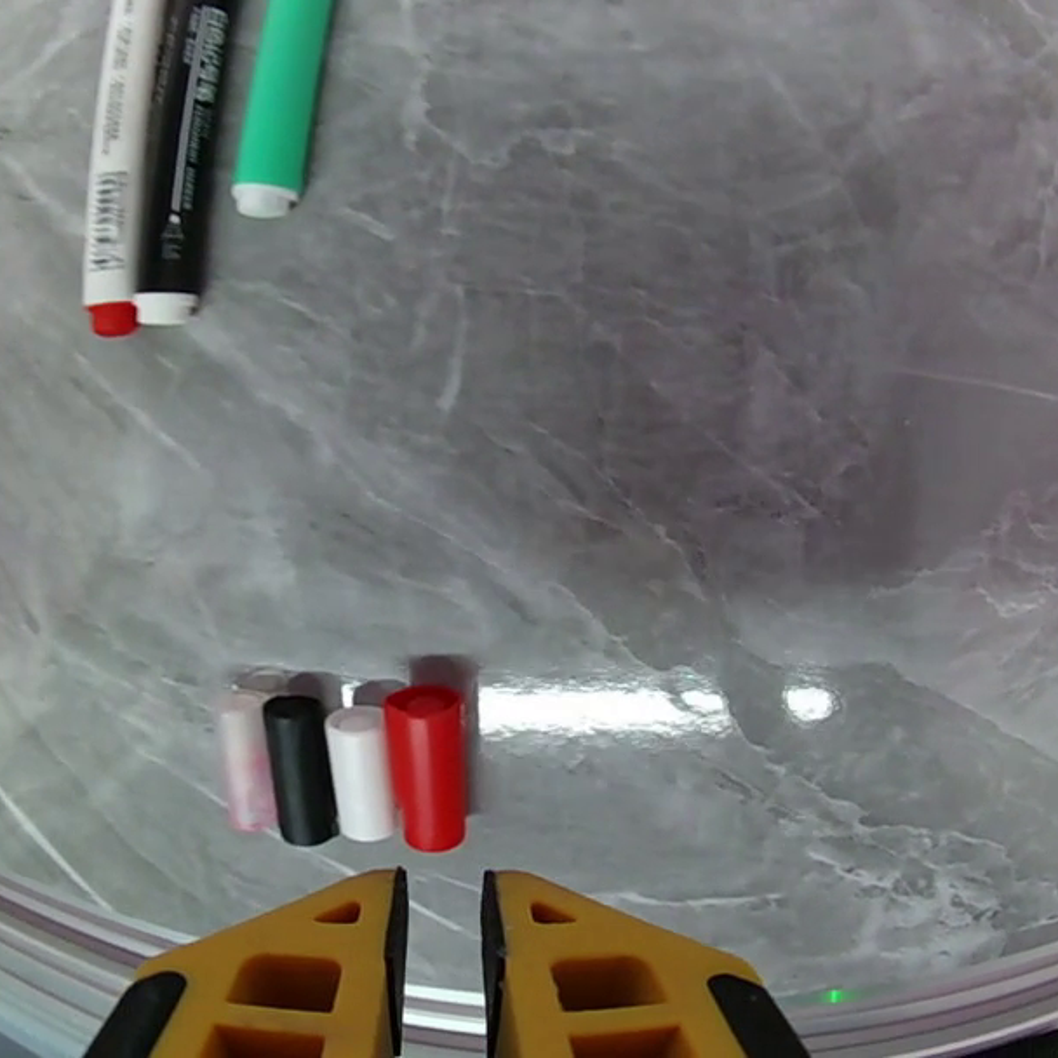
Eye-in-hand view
Prompt: how wide is the red cap at x=425, y=729, more than 3.5 cm? Format: JSON
Response: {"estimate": false}

Prompt: Along the viewing direction, how far away is the red cap at x=425, y=729? Answer in cm. Round it. Format: JSON
Response: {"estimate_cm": 16}

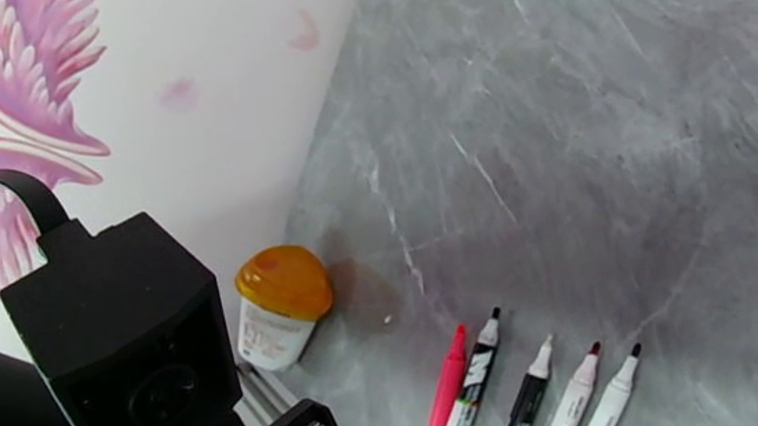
Prompt: how wide is the small orange-lidded jar, more than 3.9 cm? Format: JSON
Response: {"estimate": true}

Prompt: Along the viewing direction, how far away is the black pen at x=524, y=410? Answer in cm. Round it. Format: JSON
Response: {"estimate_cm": 34}

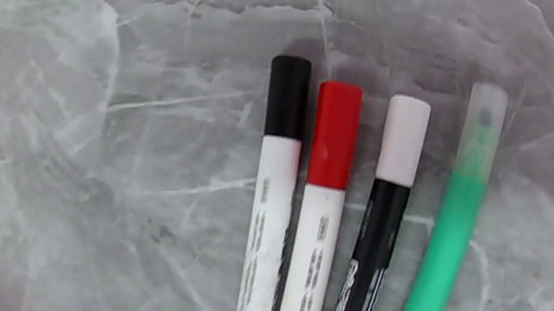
Prompt: Along the viewing direction, how far away is the black pen at x=405, y=127? Answer in cm. Round it. Format: JSON
Response: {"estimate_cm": 15}

